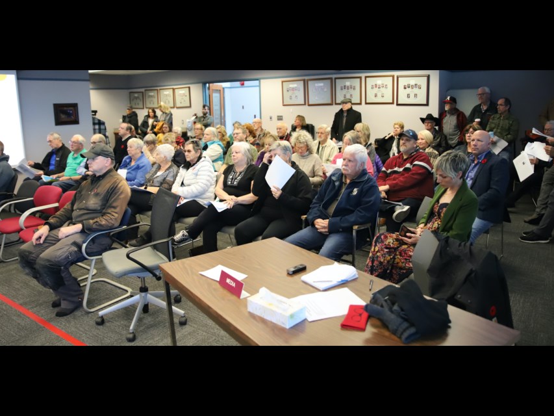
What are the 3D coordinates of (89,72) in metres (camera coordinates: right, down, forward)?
(-5.53, -4.01, 13.00)

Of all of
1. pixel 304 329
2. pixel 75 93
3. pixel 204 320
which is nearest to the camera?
pixel 304 329

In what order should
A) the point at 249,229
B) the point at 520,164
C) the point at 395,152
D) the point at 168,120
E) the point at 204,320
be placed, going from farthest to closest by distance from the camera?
the point at 168,120, the point at 395,152, the point at 520,164, the point at 249,229, the point at 204,320

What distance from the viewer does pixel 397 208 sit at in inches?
161

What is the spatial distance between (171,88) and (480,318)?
43.2 ft

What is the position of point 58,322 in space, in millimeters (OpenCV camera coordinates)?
(-1671, 870, 3355)

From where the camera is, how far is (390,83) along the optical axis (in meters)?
8.60

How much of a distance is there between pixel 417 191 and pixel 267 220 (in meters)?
1.53

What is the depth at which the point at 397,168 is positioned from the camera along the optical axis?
4555 millimetres

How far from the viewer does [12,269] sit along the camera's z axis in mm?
4509

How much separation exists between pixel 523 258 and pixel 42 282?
14.7 feet

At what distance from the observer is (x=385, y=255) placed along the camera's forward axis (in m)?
3.13

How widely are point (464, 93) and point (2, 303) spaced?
8.00 metres

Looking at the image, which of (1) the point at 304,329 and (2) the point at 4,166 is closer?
(1) the point at 304,329

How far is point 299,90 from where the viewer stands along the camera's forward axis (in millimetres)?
10143

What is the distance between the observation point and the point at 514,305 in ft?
11.3

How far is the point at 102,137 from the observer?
6124mm

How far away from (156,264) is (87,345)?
2.30ft

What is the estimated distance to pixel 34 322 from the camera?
335 cm

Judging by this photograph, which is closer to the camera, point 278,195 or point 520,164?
point 278,195

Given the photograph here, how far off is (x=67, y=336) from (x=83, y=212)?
1034 mm

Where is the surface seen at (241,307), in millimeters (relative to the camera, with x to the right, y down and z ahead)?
(-160, 446, 1967)
